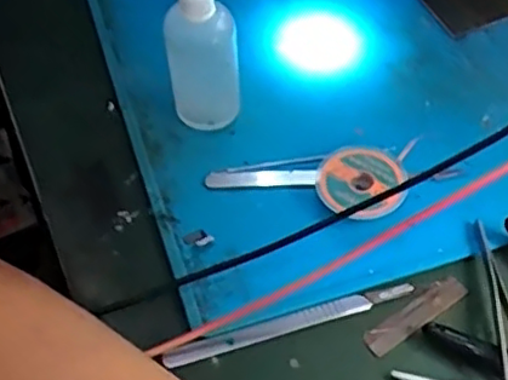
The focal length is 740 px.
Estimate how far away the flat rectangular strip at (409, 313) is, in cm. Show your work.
Edge pixels: (367, 348), (460, 281)
Actual size across the line of sight ~ 5.3 cm
Size in pixels = sqrt((460 - 367)**2 + (348 - 281)**2) = 115 px
Depth = focal length * actual size / size in pixels = 740 * 5.3 / 115 = 34.1 cm
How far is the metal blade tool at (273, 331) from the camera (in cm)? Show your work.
Edge pixels: (162, 362), (414, 288)
Actual size across the line of sight ~ 11.9 cm
Size in pixels = sqrt((414 - 162)**2 + (362 - 288)**2) = 263 px
Depth = focal length * actual size / size in pixels = 740 * 11.9 / 263 = 33.5 cm
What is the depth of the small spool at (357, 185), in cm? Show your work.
Edge pixels: (315, 177), (406, 177)
Actual size across the line of sight ~ 4.5 cm
Size in pixels = 406 - 315 = 91 px
Depth = focal length * actual size / size in pixels = 740 * 4.5 / 91 = 36.6 cm
